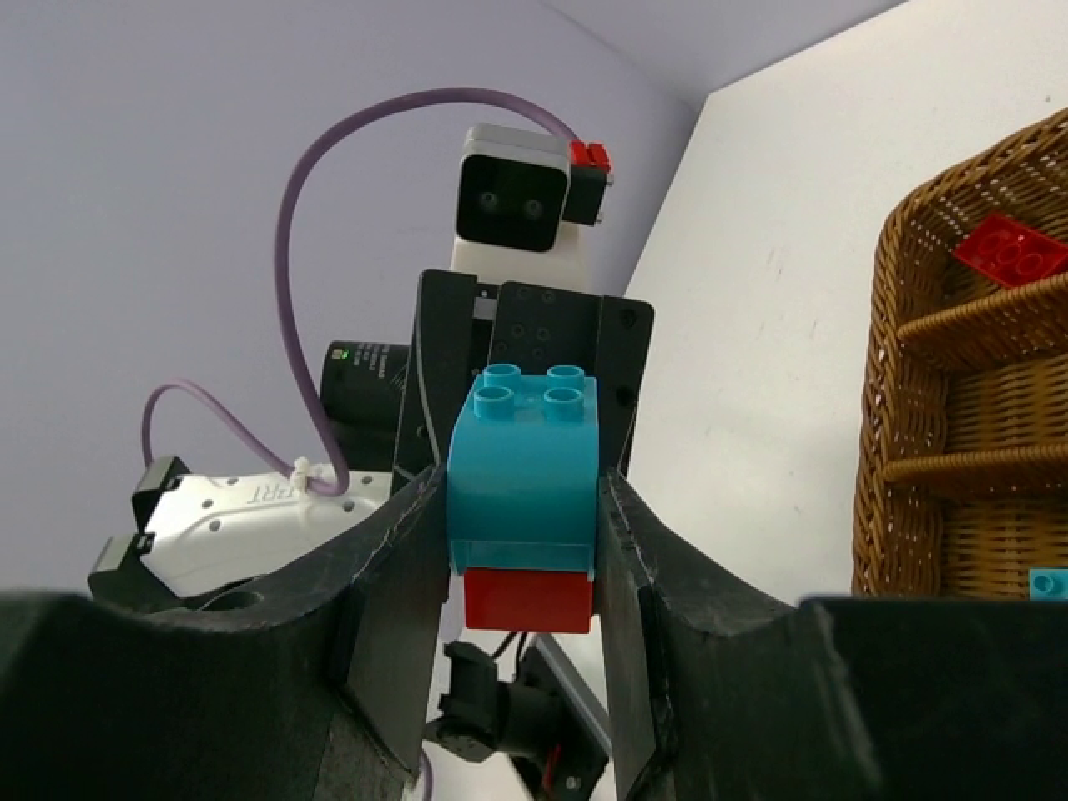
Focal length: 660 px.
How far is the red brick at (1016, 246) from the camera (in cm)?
36.7
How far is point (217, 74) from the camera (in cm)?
71.4
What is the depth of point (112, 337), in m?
0.72
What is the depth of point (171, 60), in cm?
69.8
